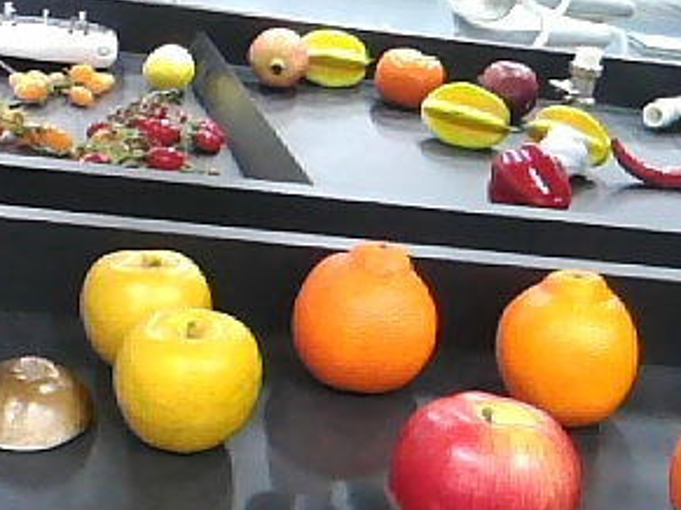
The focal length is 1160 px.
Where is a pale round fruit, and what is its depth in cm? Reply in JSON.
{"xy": [188, 370], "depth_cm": 67.7}
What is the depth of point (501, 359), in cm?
81.0
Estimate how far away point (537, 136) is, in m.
1.393
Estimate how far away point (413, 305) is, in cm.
78.2
